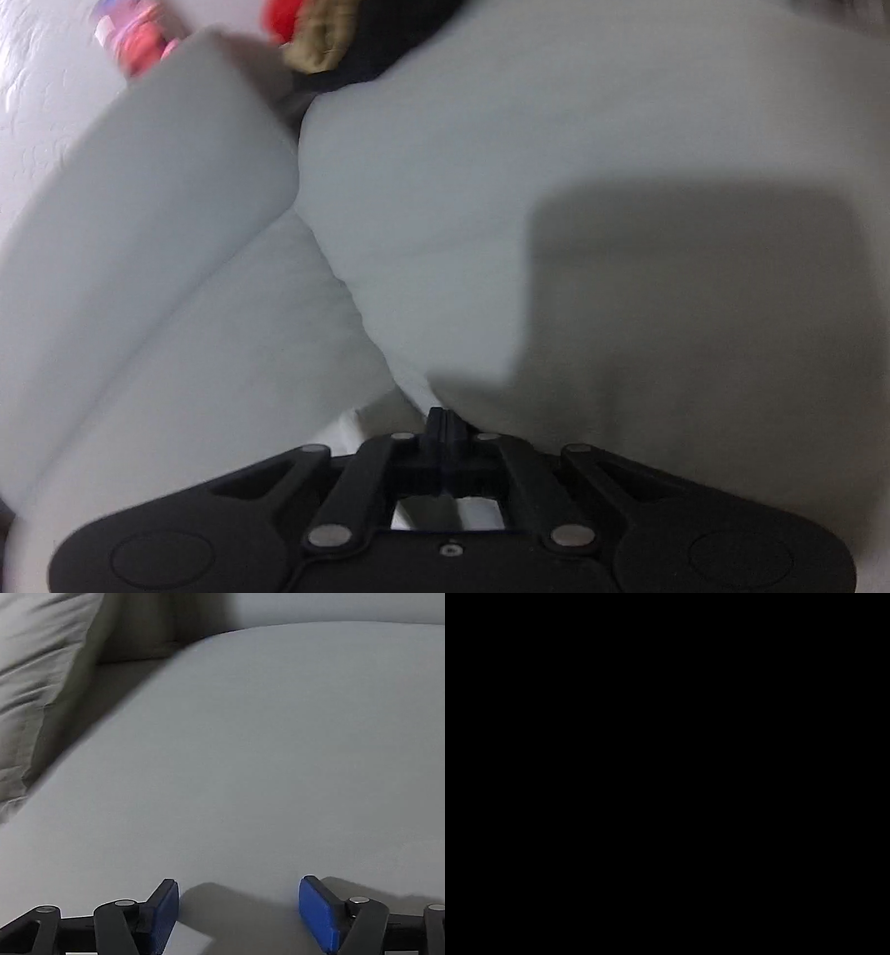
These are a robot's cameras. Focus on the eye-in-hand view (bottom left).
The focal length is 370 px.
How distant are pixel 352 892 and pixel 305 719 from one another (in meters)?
0.142

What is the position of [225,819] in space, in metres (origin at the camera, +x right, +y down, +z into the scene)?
(0.002, 0.026, 0.207)

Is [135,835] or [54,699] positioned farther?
[54,699]

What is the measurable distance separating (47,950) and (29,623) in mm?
431

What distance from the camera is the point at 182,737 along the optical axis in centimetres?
29.6

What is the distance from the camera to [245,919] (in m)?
0.155

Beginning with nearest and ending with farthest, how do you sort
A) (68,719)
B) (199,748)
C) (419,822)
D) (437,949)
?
(437,949)
(419,822)
(199,748)
(68,719)

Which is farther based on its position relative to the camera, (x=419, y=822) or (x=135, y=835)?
(x=135, y=835)

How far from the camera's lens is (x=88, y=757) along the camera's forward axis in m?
0.331

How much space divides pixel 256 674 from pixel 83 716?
0.219 m

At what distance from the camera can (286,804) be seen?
20.1 centimetres

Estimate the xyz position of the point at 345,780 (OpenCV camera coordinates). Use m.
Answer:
(0.070, 0.003, 0.199)

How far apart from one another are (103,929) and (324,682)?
261mm

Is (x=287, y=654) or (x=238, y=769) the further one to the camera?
(x=287, y=654)

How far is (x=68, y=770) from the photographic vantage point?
0.327 meters

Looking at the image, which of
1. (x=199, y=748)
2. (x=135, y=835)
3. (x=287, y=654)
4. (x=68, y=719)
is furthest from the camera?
(x=68, y=719)

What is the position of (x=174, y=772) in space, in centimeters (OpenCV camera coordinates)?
(-3.5, -0.2, 26.1)

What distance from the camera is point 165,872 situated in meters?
0.192

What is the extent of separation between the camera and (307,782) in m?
0.208

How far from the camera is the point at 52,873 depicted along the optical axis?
0.732 ft

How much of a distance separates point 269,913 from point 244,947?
0.064ft

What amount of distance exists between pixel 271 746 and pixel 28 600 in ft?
1.237

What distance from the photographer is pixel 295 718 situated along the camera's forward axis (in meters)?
0.261
